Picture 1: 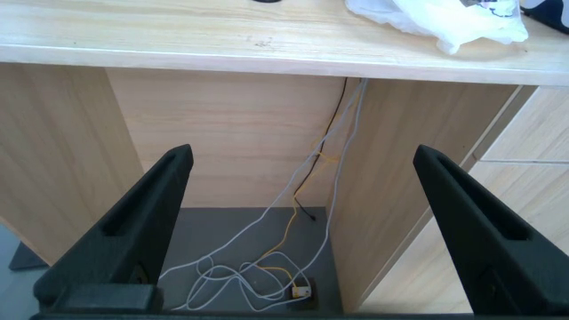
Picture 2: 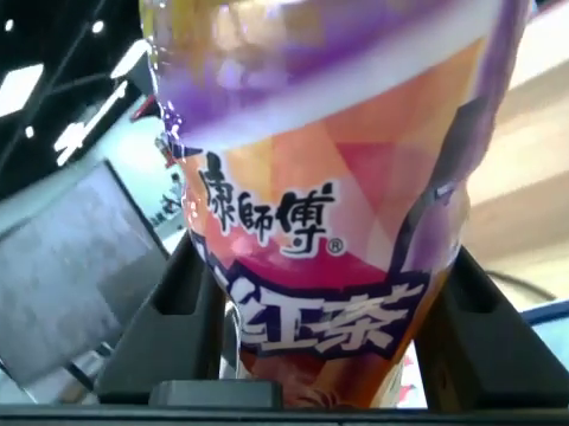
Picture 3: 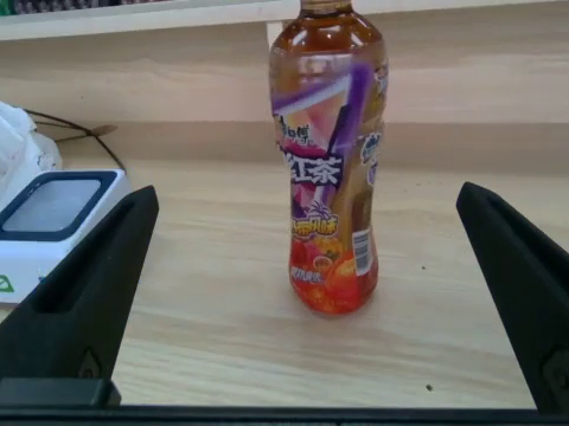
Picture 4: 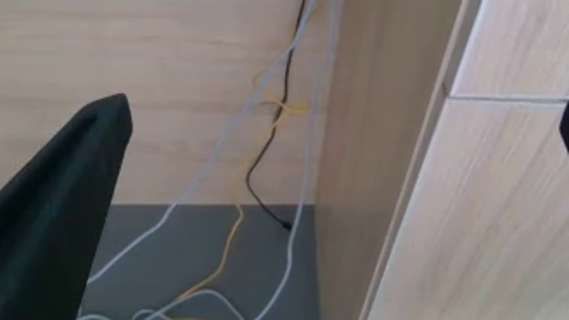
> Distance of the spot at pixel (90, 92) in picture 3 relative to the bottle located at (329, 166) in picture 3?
about 58.9 centimeters
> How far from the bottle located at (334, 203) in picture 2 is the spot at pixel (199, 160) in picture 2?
about 2.3 centimeters
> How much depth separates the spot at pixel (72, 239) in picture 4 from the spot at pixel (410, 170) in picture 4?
about 40.9 centimeters
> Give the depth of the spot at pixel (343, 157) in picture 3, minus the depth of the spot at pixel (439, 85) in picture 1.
-33.5 centimeters
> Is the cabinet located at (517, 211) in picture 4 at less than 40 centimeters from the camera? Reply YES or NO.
NO
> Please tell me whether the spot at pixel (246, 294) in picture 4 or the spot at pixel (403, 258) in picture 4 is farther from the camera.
the spot at pixel (246, 294) in picture 4
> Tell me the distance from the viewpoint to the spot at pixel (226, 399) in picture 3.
about 23.2 centimeters
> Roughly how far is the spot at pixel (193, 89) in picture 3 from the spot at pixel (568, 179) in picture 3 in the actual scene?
about 49.5 centimeters
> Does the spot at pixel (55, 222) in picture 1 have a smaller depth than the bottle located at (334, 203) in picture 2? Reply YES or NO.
NO
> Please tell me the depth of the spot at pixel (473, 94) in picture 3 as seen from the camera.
about 48.2 centimeters
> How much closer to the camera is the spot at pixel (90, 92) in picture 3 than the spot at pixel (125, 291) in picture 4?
54.4 centimeters
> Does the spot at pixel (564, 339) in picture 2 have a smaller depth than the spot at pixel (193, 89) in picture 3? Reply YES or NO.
YES
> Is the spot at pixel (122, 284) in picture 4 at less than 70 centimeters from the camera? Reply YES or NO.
NO
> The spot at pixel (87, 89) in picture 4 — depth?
about 105.7 centimeters
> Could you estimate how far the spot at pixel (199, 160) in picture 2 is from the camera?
about 6.4 centimeters
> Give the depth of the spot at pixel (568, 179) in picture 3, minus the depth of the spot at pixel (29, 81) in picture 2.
-314.1 centimeters
